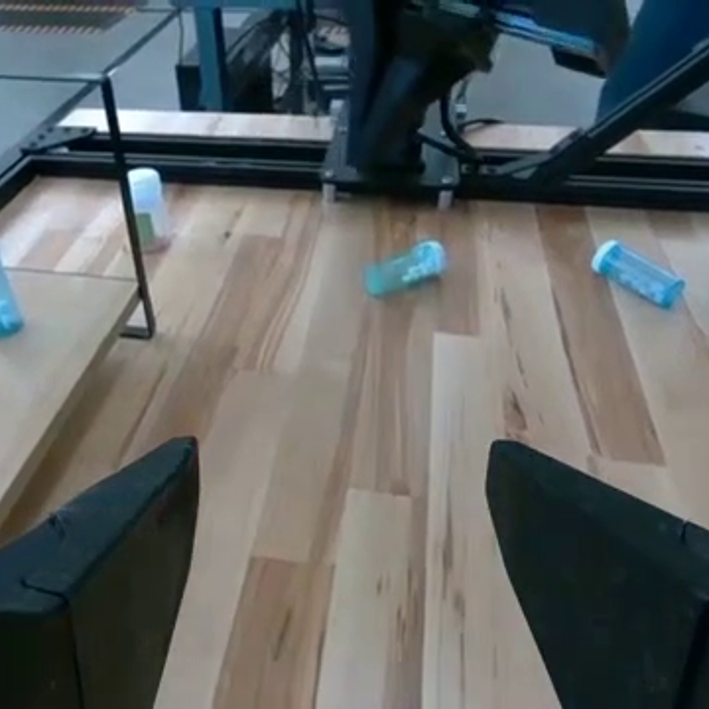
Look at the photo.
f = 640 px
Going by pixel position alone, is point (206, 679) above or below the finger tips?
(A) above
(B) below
B
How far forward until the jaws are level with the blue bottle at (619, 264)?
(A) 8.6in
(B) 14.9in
B
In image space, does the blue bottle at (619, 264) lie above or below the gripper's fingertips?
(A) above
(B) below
A
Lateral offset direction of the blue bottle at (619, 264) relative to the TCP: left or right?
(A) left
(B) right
B
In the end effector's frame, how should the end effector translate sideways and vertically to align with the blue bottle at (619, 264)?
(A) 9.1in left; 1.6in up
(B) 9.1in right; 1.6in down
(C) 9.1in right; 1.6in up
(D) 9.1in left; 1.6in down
B
